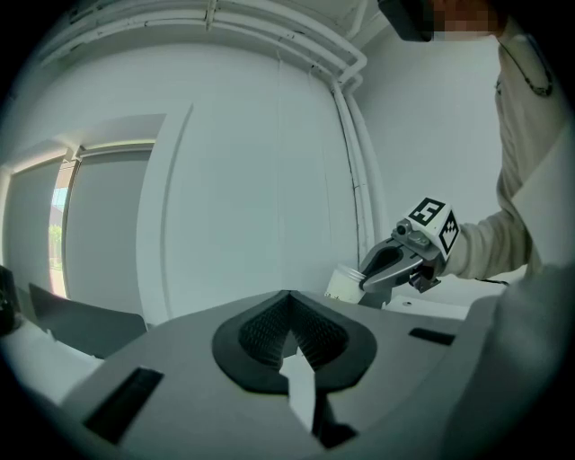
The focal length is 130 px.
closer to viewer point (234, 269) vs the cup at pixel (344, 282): cup at pixel (344, 282)
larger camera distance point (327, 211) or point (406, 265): point (327, 211)
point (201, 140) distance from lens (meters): 0.458
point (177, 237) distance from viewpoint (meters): 0.393
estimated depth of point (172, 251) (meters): 0.379
